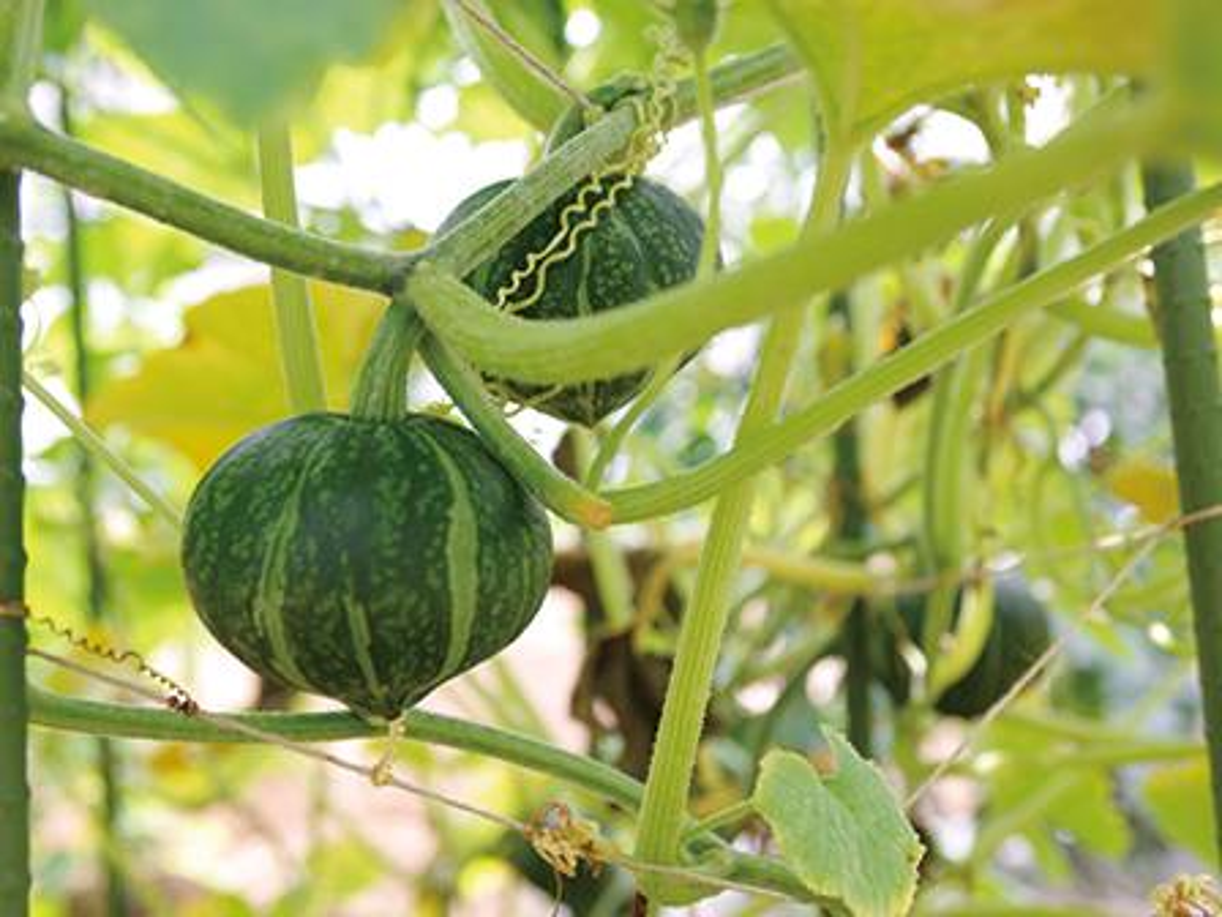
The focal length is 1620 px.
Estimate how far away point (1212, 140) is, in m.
0.320
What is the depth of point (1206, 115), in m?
0.319
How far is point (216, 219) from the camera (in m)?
0.455
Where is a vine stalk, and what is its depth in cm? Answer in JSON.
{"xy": [718, 574], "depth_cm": 52.2}
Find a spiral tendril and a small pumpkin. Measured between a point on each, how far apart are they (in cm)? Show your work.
Spiral tendril: at (623, 167), depth ~ 57.7 cm
Small pumpkin: at (364, 555), depth ~ 48.3 cm
Gap in the image plane ~ 15.3 cm
Depth gap = 57.7 - 48.3 = 9.4 cm
Distance = sqrt(gap in the image plane**2 + depth gap**2) = sqrt(15.3**2 + 9.4**2) = 18.0 cm
